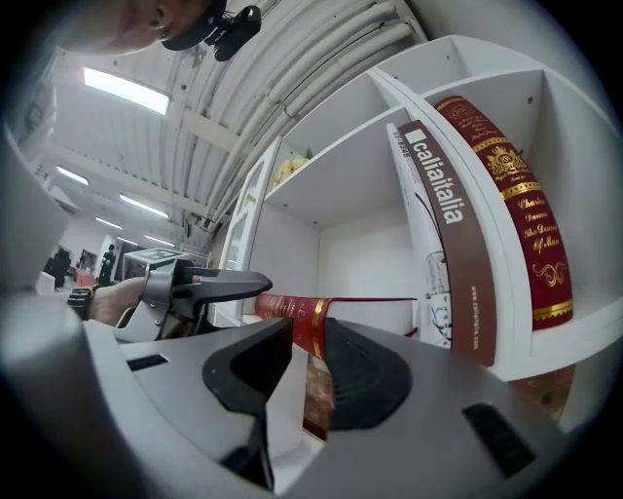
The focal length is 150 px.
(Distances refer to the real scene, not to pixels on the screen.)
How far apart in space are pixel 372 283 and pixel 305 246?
24.0cm

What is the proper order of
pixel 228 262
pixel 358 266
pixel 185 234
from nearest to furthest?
pixel 358 266
pixel 228 262
pixel 185 234

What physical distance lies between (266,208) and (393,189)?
34.0cm

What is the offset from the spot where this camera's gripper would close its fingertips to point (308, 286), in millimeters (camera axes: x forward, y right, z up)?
(351, -5, -69)

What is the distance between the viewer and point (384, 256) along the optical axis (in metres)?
0.351

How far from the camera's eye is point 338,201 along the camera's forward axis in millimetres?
383

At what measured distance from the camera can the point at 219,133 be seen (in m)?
1.189

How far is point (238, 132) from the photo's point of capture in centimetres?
127.3

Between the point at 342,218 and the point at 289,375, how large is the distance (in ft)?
1.640

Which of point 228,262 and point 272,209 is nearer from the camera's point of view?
point 272,209

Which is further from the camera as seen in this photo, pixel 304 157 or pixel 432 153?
pixel 304 157

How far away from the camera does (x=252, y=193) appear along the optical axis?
43.6 cm

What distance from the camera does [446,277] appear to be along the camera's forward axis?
3.14 inches

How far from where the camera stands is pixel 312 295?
0.464 m

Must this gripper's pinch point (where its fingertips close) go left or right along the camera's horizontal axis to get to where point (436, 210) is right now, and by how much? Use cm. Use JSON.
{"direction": "right", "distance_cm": 10.5}

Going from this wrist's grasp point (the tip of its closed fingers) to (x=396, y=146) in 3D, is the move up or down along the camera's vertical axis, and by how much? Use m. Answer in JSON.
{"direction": "up", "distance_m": 0.169}

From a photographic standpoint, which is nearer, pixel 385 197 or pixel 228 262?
pixel 385 197

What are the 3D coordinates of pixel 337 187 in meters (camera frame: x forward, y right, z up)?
(0.335, 0.061, 0.144)

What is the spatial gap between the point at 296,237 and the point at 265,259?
13.7cm

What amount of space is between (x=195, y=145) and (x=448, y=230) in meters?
2.387

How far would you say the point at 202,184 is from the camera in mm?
2023

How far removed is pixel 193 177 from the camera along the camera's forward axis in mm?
1868

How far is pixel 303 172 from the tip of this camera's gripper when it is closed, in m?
0.289

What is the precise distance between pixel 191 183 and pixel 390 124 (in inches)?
117.50

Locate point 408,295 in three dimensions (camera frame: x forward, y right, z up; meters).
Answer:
(0.284, 0.214, -0.107)

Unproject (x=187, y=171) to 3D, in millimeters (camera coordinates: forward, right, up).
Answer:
(1722, -1924, 1187)

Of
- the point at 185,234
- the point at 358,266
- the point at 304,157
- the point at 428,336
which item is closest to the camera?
the point at 428,336
